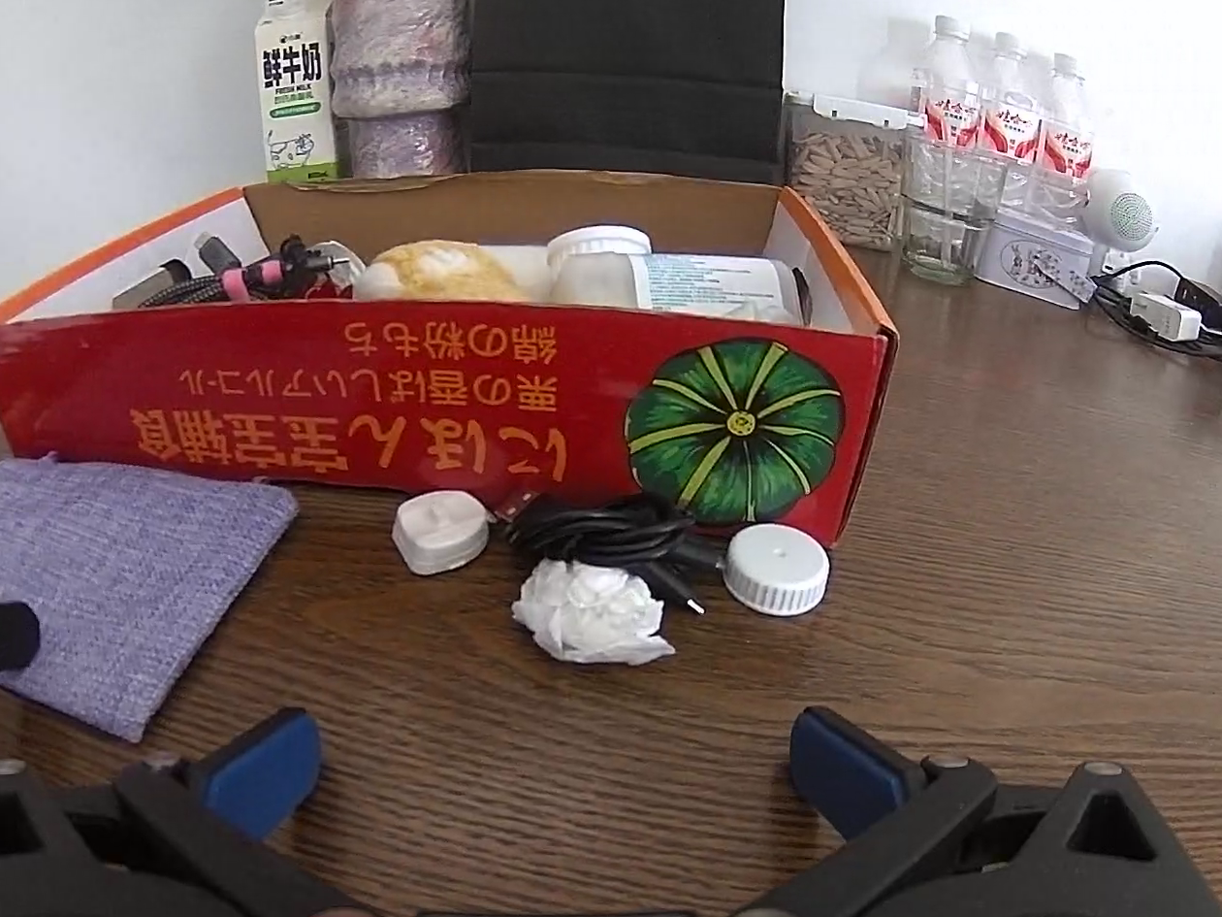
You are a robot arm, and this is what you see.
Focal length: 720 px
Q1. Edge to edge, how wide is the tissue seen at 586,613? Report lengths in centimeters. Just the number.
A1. 2.3

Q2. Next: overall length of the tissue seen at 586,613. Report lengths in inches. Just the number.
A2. 1.4

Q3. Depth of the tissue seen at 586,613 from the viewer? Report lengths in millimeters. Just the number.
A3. 167

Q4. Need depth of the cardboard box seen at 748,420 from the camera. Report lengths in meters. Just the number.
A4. 0.184

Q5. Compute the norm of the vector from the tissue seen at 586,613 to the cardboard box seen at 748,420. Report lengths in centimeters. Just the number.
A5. 6.8

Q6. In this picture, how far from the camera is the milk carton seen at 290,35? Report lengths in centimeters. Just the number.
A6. 51.1

